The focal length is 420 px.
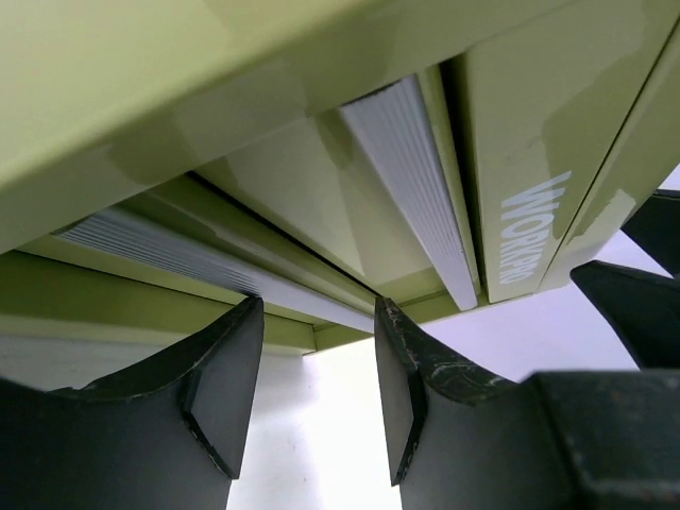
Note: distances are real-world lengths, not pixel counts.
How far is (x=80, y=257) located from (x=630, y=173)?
0.163 metres

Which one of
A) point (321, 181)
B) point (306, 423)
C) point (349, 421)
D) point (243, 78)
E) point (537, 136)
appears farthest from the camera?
point (349, 421)

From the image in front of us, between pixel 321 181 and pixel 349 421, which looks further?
pixel 349 421

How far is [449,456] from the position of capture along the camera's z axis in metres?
0.059

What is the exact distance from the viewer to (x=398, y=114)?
0.221ft

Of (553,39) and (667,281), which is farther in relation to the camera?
(667,281)

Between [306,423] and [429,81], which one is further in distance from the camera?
[306,423]

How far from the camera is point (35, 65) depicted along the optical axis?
64 mm

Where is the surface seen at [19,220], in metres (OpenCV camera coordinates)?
(-0.054, -0.007, 0.071)

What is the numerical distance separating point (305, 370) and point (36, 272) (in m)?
0.230

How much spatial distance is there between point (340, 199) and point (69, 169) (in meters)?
0.075

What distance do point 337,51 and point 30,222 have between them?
0.060 m

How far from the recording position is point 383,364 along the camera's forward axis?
4.75 inches

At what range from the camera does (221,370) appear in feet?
0.317

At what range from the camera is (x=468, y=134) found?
0.261 feet

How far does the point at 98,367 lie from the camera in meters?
0.157

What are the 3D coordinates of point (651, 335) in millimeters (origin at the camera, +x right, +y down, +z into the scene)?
(135, 32, 174)

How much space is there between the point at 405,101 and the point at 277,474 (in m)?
0.240

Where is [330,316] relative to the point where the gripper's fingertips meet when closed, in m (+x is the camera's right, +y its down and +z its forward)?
(0.005, 0.012, 0.061)

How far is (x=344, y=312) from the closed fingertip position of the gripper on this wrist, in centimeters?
6.6

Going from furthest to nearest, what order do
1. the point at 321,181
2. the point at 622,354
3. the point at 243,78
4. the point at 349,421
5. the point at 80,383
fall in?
1. the point at 622,354
2. the point at 349,421
3. the point at 80,383
4. the point at 321,181
5. the point at 243,78

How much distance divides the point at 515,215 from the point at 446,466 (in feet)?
0.277

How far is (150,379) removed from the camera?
7.5 centimetres

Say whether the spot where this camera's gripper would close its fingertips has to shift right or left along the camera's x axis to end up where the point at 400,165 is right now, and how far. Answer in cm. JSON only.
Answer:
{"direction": "right", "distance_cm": 1.9}

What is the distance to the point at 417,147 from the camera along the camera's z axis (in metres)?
0.078

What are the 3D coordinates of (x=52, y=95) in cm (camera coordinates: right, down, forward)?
(-4.1, -2.4, 6.1)

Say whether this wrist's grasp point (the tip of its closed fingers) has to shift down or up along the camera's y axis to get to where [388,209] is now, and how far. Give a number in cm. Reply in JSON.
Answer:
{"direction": "up", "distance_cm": 3.3}
